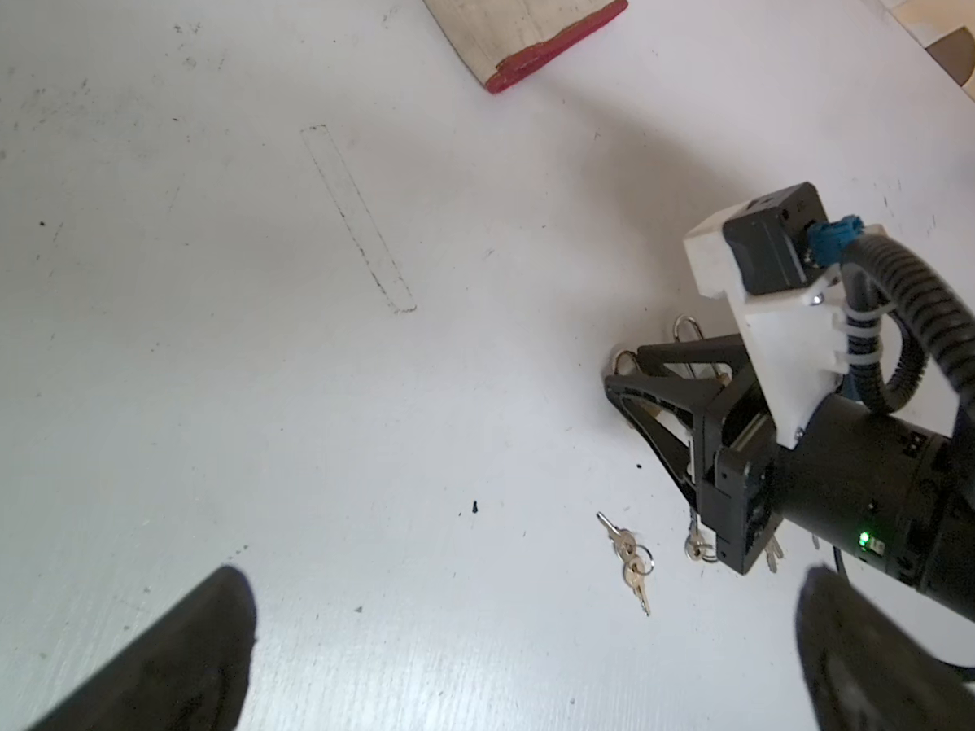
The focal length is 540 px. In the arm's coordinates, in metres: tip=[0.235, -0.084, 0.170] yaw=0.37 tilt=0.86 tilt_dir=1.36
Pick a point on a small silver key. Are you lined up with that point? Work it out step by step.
Small silver key: pixel (636, 562)
Spot straight below the gripper: (310, 498)
Offset right in the picture ~ 0.177 m
Offset up in the picture ~ -0.044 m
Picture right, in the arm's axes = (cos(yaw), sin(yaw)) = (cos(0.37), sin(0.37)) = (0.932, 0.362)
Picture up, in the arm's axes = (-sin(yaw), cos(yaw)) = (-0.362, 0.932)
Move = offset right * picture right + offset up * picture up = 0.177 * (0.932, 0.362) + (-0.044) * (-0.362, 0.932) = (0.181, 0.023) m
New position = tip + move = (0.235, -0.084) + (0.181, 0.023) = (0.416, -0.061) m
Length of the move = sqrt(0.181**2 + 0.023**2) = 0.182 m
Lined up (within 0.02 m)? 0.182 >= 0.02, so no
